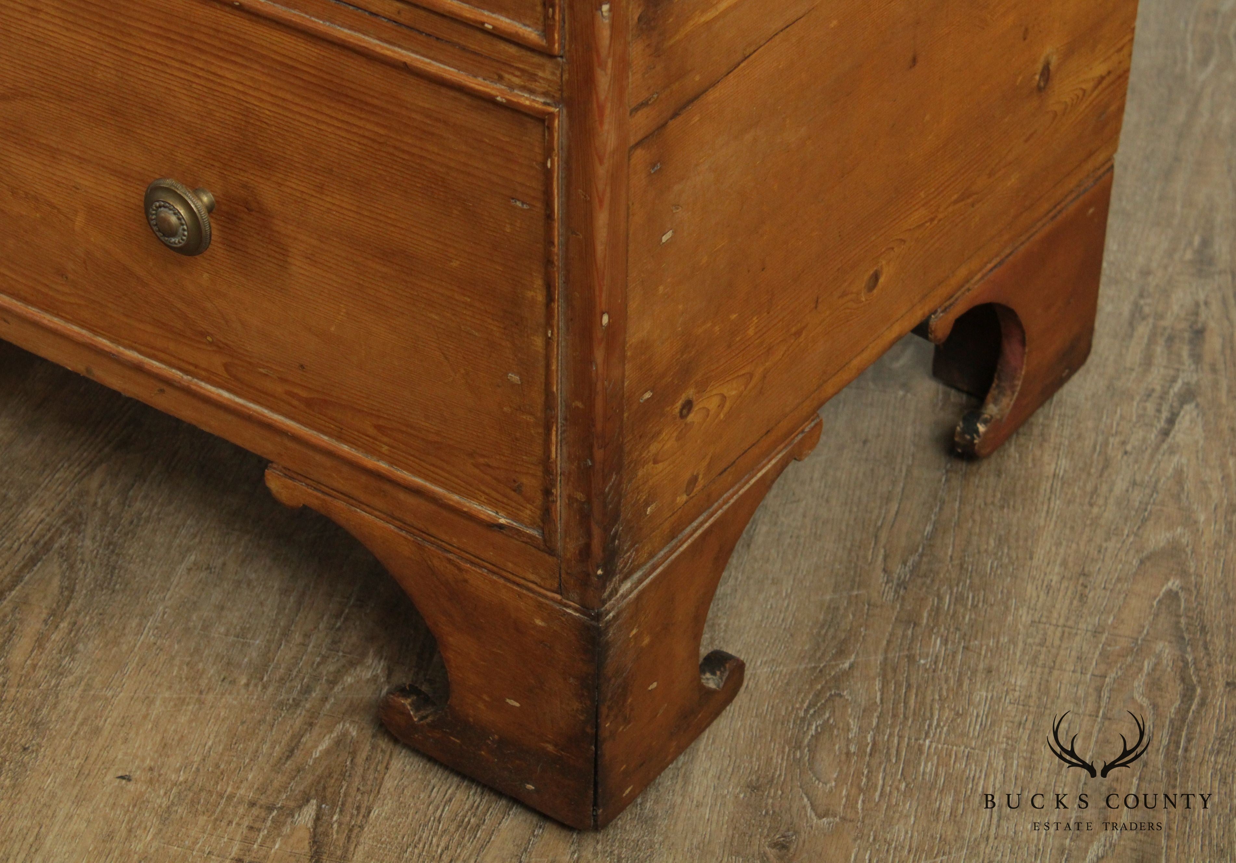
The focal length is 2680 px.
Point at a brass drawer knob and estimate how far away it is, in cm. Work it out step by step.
Pixel: (179, 215)
Endpoints: (155, 181), (204, 250)
Apparent size = sqrt((204 - 155)**2 + (250 - 181)**2) = 85 px
True size ~ 3.9 cm
Depth = focal length * true size / apparent size = 2680 * 3.9 / 85 = 123.0 cm
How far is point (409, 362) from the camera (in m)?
1.217
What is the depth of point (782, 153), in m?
1.203
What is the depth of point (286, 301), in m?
1.239
